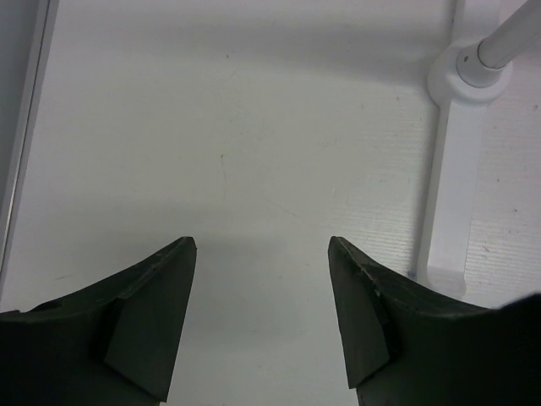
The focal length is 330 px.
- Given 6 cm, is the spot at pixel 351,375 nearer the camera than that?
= No.
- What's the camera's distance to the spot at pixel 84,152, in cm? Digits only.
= 29.5
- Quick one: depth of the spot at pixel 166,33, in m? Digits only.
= 0.303
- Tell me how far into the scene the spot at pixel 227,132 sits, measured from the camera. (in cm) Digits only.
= 28.9
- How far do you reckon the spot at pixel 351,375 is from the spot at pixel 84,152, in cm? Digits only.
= 28.9
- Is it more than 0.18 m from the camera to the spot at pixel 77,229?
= Yes.
